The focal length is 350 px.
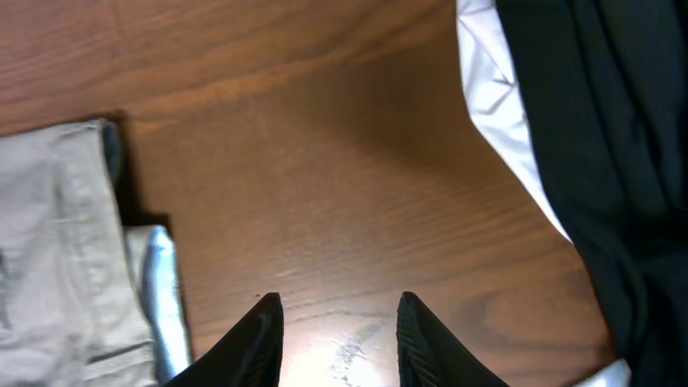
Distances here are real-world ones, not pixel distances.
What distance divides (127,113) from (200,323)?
0.556 ft

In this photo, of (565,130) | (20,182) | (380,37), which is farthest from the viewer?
(20,182)

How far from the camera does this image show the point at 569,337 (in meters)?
0.226

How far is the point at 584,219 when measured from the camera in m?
0.219

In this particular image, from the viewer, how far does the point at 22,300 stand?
269mm

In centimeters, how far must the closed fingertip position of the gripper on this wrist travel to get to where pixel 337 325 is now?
15.9

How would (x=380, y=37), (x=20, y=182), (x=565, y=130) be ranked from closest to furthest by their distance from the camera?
(x=565, y=130) → (x=380, y=37) → (x=20, y=182)

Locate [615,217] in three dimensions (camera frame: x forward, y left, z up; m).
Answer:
(0.214, -0.170, -0.016)

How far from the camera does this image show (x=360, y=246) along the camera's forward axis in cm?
24.4

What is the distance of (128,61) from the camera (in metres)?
0.270

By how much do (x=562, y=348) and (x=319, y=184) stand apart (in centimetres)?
19.5

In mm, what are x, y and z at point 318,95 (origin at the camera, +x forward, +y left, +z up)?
(253, 16, 70)

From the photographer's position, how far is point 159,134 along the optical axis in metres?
0.264

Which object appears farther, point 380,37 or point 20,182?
point 20,182

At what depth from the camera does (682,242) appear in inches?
7.28

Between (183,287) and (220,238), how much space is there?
47 millimetres

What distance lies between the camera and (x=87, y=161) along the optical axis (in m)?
0.254

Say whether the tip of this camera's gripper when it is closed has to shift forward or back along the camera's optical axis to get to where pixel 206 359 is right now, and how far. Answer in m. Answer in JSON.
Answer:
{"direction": "back", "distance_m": 0.035}

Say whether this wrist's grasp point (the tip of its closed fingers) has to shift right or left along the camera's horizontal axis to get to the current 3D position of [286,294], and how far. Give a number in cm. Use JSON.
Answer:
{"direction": "left", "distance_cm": 3.8}

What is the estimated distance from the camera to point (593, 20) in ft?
0.702

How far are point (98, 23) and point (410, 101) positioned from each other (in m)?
0.254

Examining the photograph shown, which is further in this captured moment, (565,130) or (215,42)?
(215,42)

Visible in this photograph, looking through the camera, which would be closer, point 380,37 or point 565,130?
point 565,130

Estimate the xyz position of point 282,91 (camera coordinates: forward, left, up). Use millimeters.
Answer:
(256, 43, 73)

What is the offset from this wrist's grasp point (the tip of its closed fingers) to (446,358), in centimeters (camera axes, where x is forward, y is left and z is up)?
(-3.4, -1.9, 0.6)

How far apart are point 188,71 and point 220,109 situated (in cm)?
4.0

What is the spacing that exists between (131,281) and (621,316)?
1.087 ft
